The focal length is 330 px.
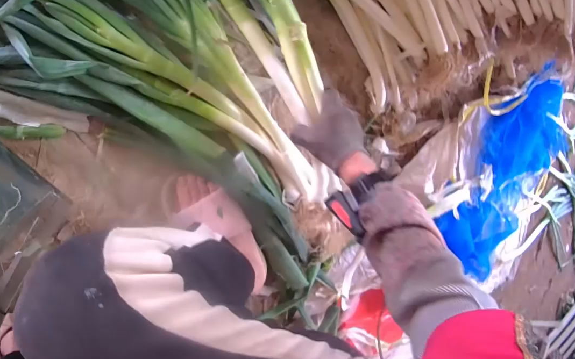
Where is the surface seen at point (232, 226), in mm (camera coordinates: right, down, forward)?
(-89, 76, 528)

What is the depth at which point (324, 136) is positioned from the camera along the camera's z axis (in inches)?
17.51

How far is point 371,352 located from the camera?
82.8 centimetres

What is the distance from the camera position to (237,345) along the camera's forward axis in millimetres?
206

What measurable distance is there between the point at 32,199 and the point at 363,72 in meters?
0.587

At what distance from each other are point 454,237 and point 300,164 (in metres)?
0.444

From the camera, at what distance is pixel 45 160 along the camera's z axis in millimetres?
453

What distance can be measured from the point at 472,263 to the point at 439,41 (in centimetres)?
62.1

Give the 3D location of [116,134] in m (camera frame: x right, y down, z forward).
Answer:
(-0.274, -0.081, 0.485)

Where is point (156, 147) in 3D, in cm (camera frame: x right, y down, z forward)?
(-21.0, -5.5, 50.6)

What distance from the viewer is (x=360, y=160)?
0.432m

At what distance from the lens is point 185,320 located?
0.596 feet

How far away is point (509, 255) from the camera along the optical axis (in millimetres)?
953

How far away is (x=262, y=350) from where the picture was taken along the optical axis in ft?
0.724

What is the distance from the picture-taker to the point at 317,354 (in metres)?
0.274

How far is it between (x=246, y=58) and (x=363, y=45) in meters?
0.217
